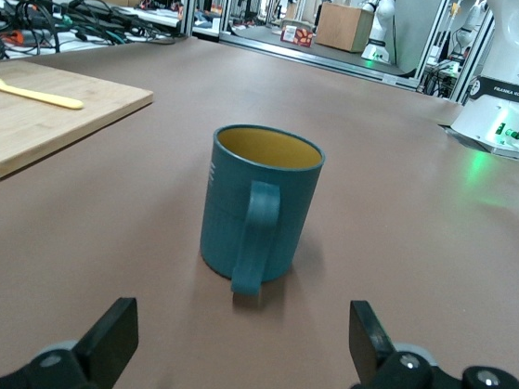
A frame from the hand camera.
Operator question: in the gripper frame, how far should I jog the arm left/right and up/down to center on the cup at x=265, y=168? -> Right by 9 millimeters and up by 58 millimeters
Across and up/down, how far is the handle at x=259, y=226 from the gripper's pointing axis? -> Right by 6 millimeters and up by 25 millimeters
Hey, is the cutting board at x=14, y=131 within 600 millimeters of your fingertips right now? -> Yes
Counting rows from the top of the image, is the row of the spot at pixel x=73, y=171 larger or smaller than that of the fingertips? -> Smaller
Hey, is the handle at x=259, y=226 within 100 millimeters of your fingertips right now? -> Yes
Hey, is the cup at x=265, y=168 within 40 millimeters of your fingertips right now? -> No
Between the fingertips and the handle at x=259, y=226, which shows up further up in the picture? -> The handle at x=259, y=226
